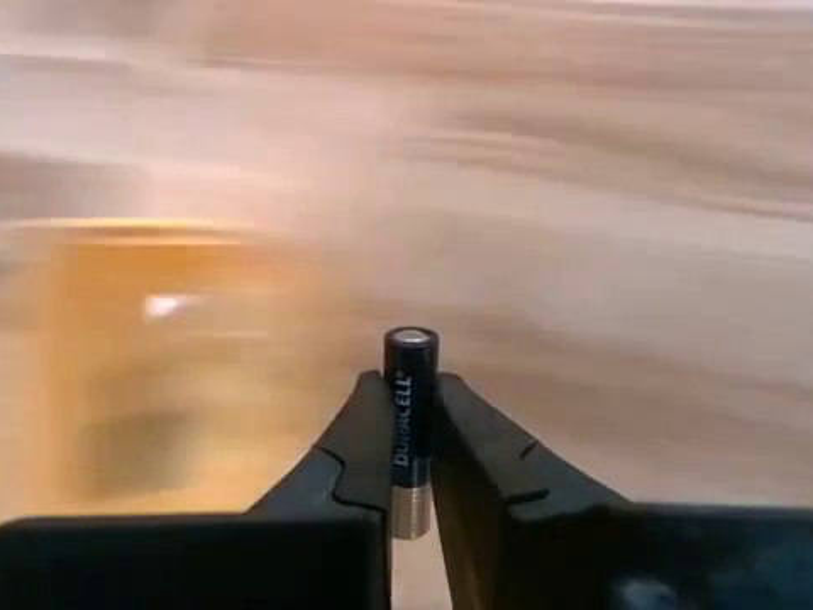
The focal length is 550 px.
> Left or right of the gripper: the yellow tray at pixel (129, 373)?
left
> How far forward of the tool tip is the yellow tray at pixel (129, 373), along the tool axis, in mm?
approximately 122 millimetres
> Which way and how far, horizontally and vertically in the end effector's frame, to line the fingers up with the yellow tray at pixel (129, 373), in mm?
113 millimetres to the left and 58 millimetres down
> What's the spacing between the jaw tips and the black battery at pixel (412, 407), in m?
approximately 0.013 metres
